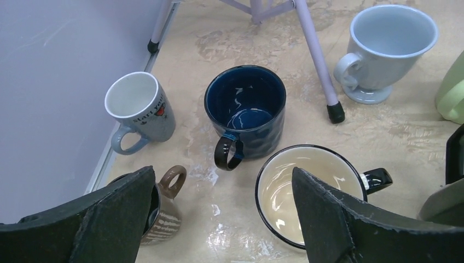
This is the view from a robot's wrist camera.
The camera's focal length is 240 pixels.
- Suppose the picture is drawn on a screen starting at its bottom row. Which shows up first, the handle near column 178, row 170 or the mug near column 125, row 104?
= the handle
- Treating the picture as a map oriented with south at the top, which is further south: the mug near column 125, row 104 or the handle near column 178, row 170?
= the mug
